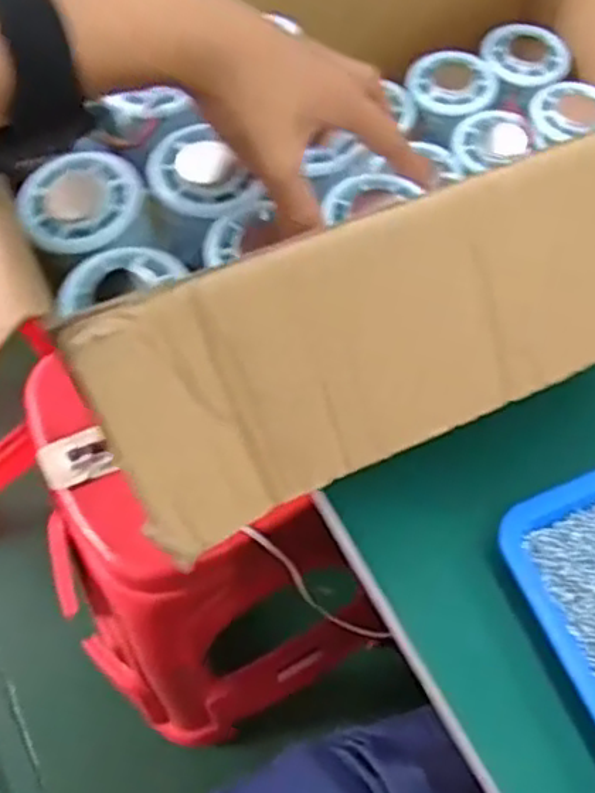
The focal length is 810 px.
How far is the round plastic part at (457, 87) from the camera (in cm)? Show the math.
Edges: (403, 83), (498, 83)
Real size: about 6.2 cm
Apparent size = 498 - 403 = 95 px
Distance from the camera = focal length * real size / apparent size = 810 * 6.2 / 95 = 52.9 cm
